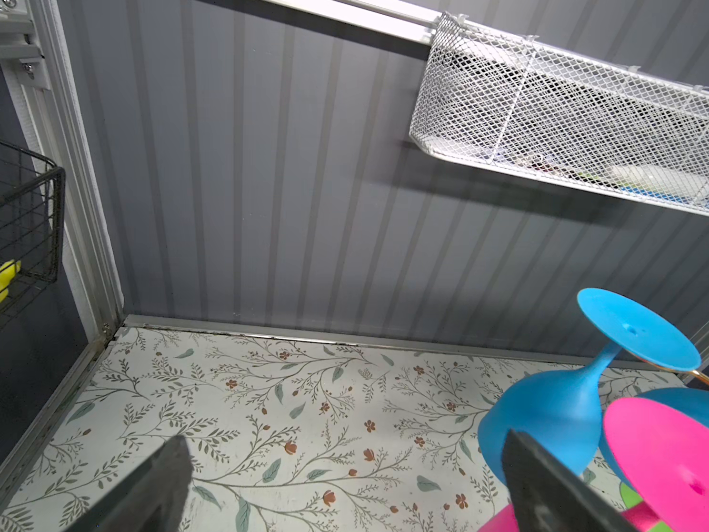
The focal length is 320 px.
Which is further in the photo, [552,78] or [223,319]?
[223,319]

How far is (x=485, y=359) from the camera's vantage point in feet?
2.05

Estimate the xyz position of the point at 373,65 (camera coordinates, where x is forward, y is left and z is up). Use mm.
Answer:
(393, -23, 229)

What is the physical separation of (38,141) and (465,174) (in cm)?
54.8

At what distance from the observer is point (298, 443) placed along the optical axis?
1.384 feet

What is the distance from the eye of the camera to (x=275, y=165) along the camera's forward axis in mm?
447

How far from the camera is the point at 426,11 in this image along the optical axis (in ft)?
1.17

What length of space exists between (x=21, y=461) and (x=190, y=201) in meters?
0.34

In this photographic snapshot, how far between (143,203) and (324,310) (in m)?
0.33

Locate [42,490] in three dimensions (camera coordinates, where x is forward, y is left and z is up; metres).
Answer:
(0.324, 0.327, -0.220)

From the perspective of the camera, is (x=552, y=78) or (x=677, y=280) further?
(x=677, y=280)

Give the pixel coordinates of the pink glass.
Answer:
[691,467]

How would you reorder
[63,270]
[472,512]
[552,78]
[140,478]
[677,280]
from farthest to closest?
[677,280] → [63,270] → [472,512] → [552,78] → [140,478]

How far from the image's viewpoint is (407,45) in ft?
1.26

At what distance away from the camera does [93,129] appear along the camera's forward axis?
15.83 inches

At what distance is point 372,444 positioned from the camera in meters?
0.44

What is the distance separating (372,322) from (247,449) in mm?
303

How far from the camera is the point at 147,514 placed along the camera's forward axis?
7.3cm
